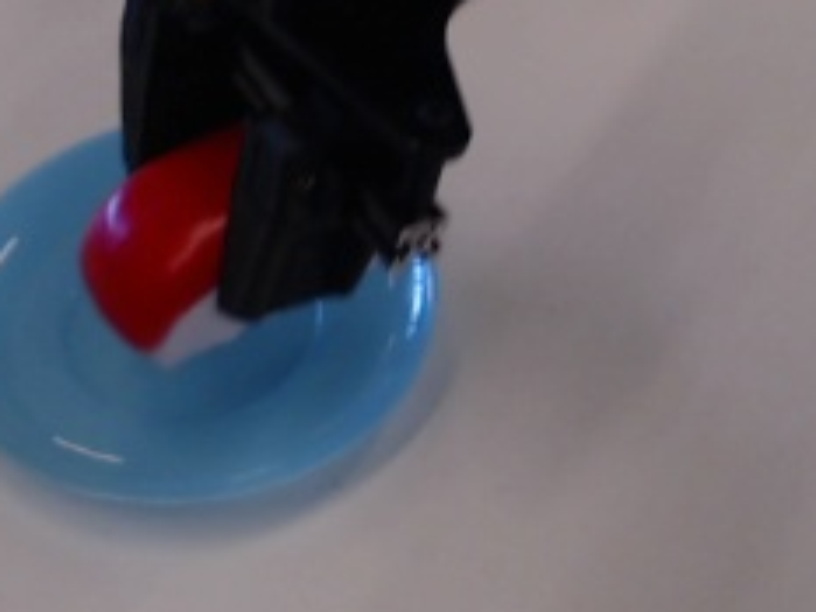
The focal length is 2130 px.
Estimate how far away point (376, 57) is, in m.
0.354
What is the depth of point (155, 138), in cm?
40.7
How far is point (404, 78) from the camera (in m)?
0.352
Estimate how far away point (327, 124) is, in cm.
35.9
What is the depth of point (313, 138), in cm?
35.8
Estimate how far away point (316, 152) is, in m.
0.356
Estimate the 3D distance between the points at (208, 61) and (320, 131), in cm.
5.6
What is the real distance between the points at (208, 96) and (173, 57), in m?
0.015
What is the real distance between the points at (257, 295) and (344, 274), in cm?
2.2
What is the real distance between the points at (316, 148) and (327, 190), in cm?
1.1
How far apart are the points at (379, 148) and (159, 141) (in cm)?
6.1
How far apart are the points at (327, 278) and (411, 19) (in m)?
0.059
